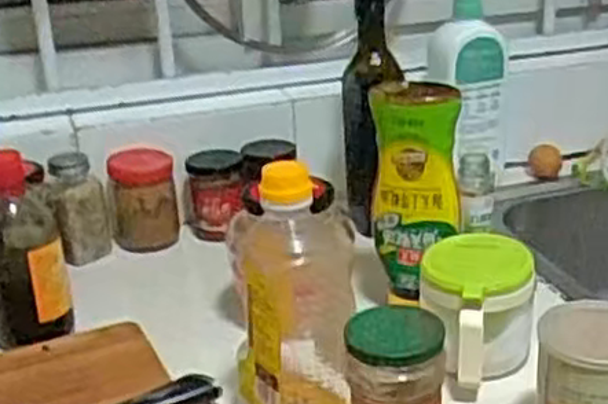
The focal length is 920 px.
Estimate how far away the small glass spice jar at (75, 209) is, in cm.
100.5
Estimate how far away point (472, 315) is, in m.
0.727
